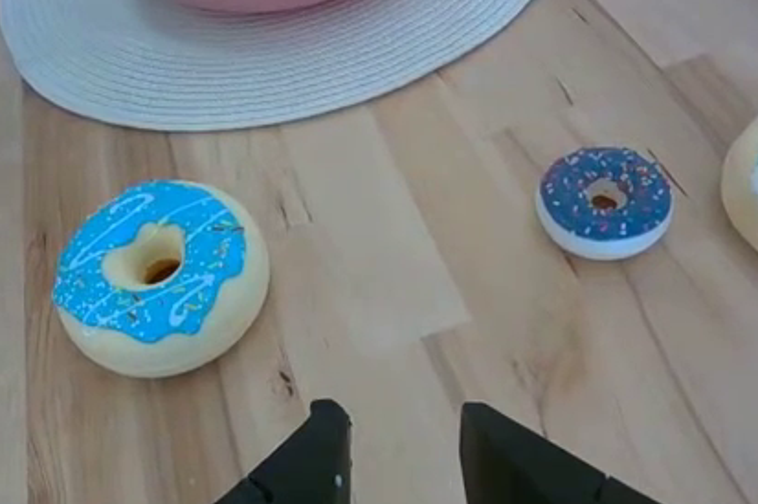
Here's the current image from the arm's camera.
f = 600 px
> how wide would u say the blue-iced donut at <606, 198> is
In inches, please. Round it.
2 inches.
